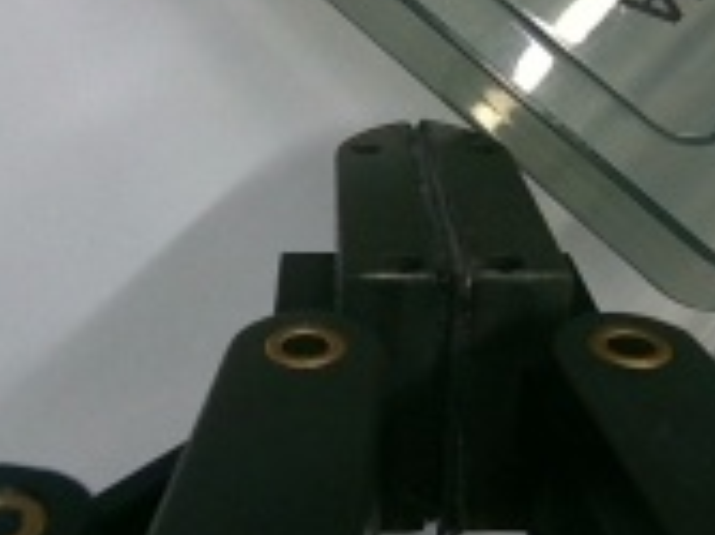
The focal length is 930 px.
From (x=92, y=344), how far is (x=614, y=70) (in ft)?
0.24

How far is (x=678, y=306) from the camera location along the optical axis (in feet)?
0.37

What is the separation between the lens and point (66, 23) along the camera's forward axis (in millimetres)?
111

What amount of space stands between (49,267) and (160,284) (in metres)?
0.01

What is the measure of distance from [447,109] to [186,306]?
0.127 ft

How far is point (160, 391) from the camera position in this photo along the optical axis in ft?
0.34

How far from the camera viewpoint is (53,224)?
0.10 metres

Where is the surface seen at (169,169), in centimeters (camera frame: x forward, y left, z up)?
(10.9, 2.2, 1.2)

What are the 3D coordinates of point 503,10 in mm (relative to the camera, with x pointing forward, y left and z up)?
(119, -19, 33)

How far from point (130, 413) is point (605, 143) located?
0.214ft

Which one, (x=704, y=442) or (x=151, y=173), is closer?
(x=704, y=442)

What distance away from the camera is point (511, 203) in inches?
3.64

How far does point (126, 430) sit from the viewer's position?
101 millimetres

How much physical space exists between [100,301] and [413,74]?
47mm

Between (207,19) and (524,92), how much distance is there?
0.131 ft

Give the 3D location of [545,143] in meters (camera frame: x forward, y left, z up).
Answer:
(0.112, -0.023, 0.015)

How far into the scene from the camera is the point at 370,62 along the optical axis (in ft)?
0.38

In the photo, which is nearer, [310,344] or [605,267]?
[310,344]

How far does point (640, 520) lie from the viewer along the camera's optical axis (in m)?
0.06

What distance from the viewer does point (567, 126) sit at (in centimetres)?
11.3

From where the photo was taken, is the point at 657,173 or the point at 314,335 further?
the point at 657,173
